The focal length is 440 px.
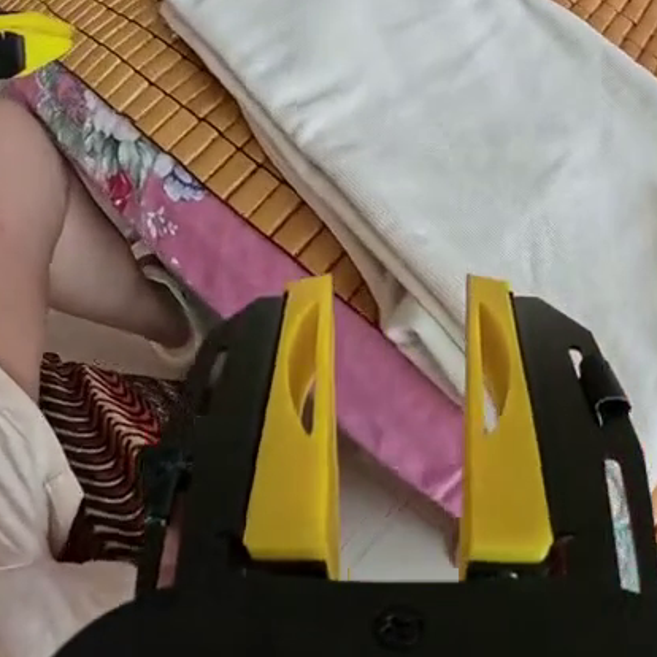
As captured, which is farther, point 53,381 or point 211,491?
point 53,381

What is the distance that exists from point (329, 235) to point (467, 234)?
0.299ft

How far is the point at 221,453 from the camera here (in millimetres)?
78

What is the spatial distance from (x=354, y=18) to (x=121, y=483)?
1.296ft

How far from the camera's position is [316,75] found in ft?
0.957

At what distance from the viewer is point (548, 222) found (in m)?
0.266

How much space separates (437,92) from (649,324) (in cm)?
22.6

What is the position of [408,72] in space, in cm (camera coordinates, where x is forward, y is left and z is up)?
(29.3, -5.5, 19.1)

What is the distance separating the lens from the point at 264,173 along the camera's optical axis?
11.96 inches

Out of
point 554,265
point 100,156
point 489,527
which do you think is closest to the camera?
point 489,527

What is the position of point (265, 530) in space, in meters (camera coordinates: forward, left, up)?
(0.066, 0.010, -0.031)

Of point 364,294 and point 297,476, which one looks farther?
point 364,294

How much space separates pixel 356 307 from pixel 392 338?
32 millimetres

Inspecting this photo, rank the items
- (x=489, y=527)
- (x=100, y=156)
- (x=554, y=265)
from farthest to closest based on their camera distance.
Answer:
(x=100, y=156)
(x=554, y=265)
(x=489, y=527)

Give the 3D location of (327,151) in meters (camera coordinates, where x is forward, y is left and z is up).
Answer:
(0.278, 0.003, 0.115)

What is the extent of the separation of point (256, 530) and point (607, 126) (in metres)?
0.367

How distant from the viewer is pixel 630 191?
26.7 cm

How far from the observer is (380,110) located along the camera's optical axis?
0.936 ft

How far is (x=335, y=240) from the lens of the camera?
0.291 meters

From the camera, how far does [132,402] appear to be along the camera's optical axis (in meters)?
0.376

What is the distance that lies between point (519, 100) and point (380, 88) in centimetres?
10.9

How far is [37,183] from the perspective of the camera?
0.337m
